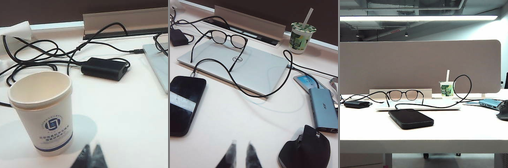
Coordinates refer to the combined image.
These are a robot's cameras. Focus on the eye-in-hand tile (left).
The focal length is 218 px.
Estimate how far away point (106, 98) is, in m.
0.397
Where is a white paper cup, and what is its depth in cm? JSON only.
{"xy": [42, 112], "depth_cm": 24.8}
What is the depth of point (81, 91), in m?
0.423
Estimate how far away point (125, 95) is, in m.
0.401
